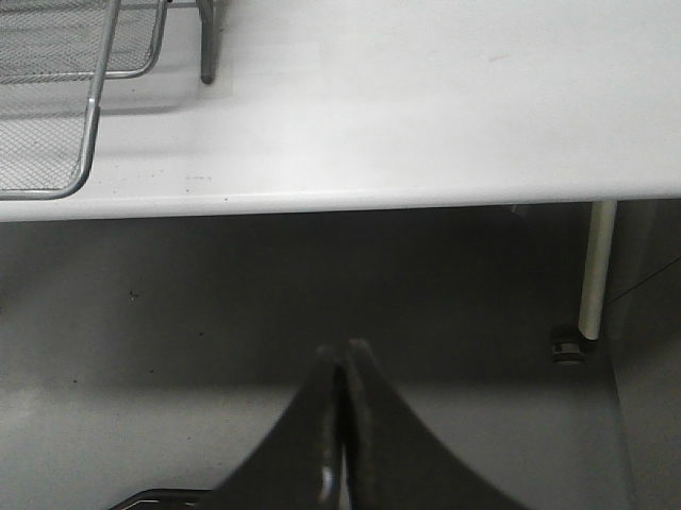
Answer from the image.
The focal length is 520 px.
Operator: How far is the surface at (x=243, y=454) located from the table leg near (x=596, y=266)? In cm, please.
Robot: 74.7
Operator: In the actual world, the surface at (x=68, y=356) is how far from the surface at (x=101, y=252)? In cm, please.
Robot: 24.4
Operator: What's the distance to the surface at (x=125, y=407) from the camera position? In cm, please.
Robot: 111.3
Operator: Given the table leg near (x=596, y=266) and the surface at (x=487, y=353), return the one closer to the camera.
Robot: table leg near (x=596, y=266)
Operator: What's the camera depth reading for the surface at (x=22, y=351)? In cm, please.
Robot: 118.1
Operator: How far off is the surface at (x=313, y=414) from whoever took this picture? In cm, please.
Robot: 8.2
